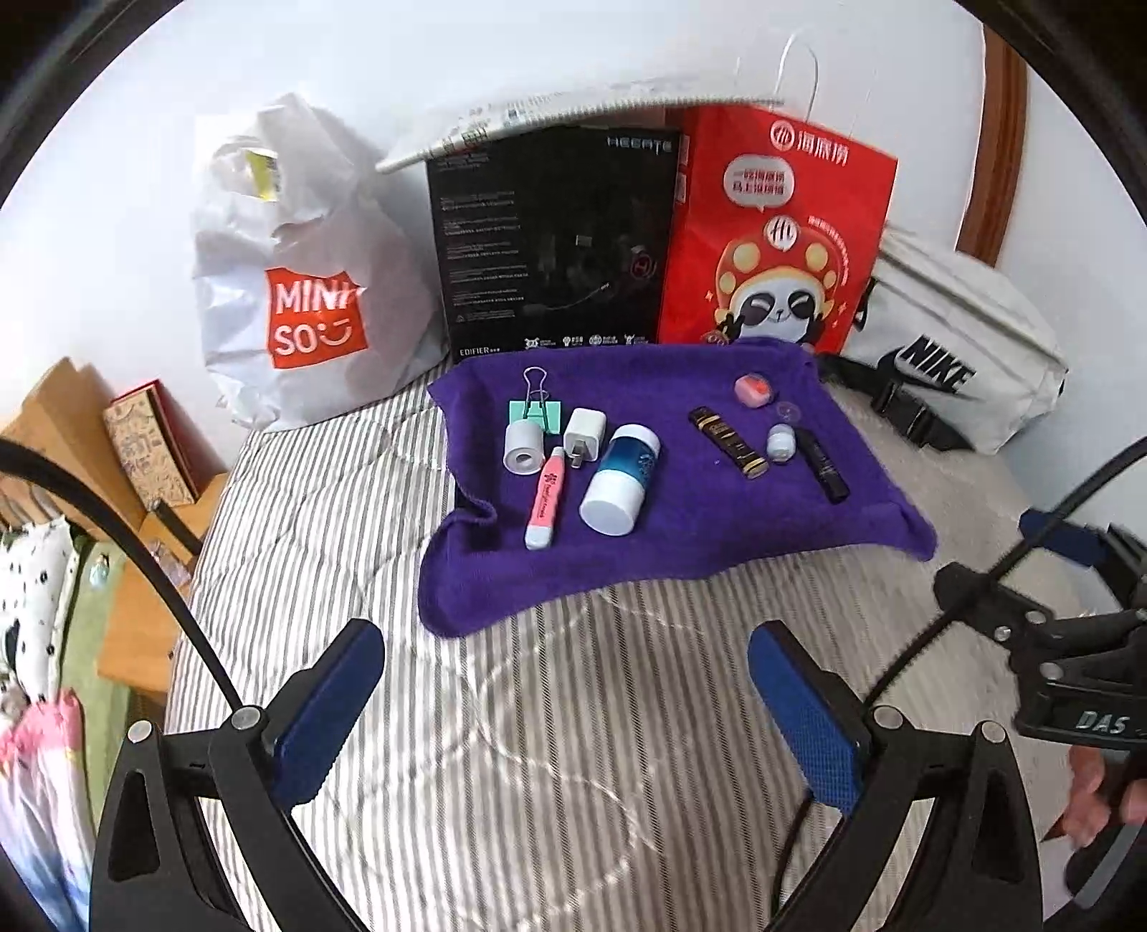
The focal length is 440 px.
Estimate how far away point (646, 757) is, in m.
0.205
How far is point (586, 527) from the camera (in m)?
0.296
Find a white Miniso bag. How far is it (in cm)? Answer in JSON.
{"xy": [320, 315], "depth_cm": 27.3}
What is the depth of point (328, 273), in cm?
24.8
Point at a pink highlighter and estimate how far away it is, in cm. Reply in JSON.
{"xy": [539, 532], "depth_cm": 28.0}
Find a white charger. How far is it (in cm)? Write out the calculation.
Pixel: (583, 435)
Opposite edges: (577, 467), (589, 408)
Size in the image = √((589 − 577)² + (467 − 408)²) = 60 px
Actual size ≈ 4.6 cm
Distance = focal length × actual size ÷ size in the image = 440 × 4.6 ÷ 60 = 33.7 cm
